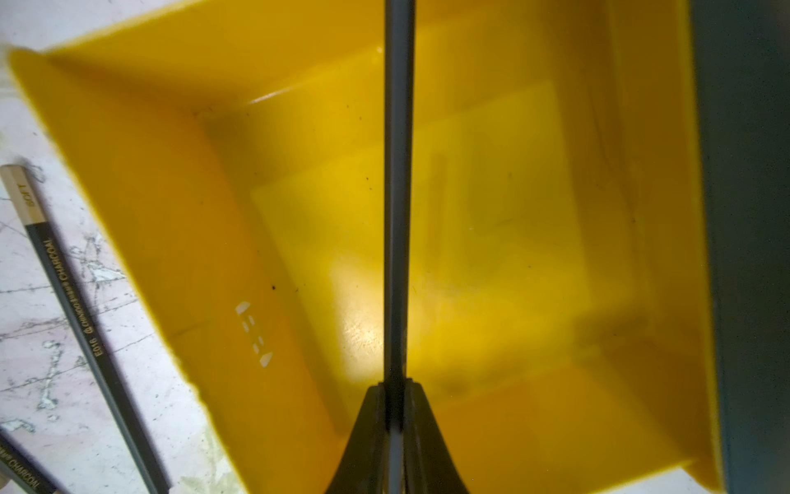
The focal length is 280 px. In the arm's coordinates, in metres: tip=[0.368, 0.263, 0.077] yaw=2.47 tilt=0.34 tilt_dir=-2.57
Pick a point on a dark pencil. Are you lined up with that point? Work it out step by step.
Dark pencil: pixel (154, 477)
Spot straight below the gripper: (393, 399)
Error right in the picture ≈ -0.128 m
Error up in the picture ≈ -0.083 m
Picture right, in the arm's axes = (cos(yaw), sin(yaw)) = (cos(2.47), sin(2.47)) = (-0.783, 0.622)
Picture up, in the arm's axes = (-sin(yaw), cos(yaw)) = (-0.622, -0.783)
Move = error right * picture right + error up * picture up = -0.128 * (-0.783, 0.622) + (-0.083) * (-0.622, -0.783) = (0.152, -0.015) m
Goal = tip + move = (0.368, 0.263) + (0.152, -0.015) = (0.520, 0.248) m
Distance to move = sqrt(0.152^2 + (-0.015)^2) = 0.153 m
Lined up (within 0.02 m)? 0.153 >= 0.02, so no
